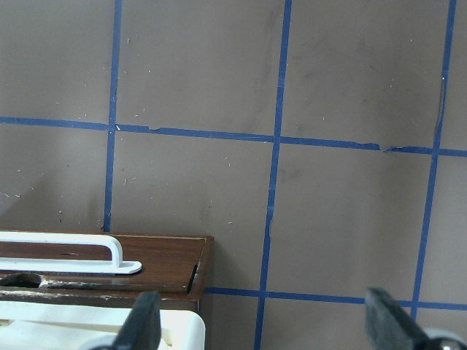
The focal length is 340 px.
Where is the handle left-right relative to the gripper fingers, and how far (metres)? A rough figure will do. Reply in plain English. 0.16 metres to the left to line up with the handle.
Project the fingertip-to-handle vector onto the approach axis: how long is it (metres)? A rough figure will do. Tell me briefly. Close to 0.20 metres.
